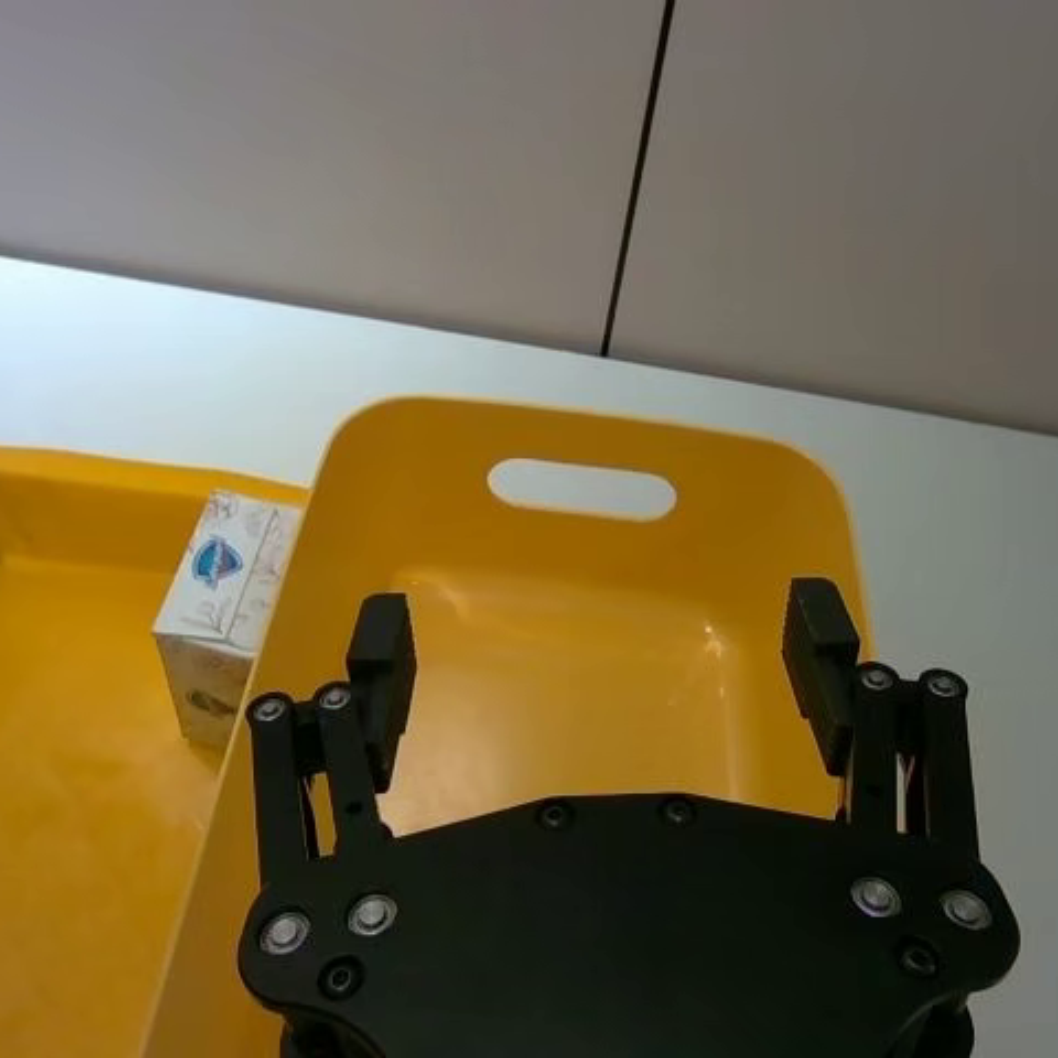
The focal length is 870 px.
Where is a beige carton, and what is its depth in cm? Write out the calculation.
Pixel: (228, 607)
Endpoints: (166, 595), (264, 630)
Size in pixels = √((264 − 166)² + (630 − 595)²) = 104 px
True size ≈ 3.4 cm
Depth = focal length × true size ÷ size in pixels = 870 × 3.4 ÷ 104 = 28.4 cm
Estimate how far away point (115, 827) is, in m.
0.338
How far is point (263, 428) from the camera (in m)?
0.465
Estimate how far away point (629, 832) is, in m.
0.117
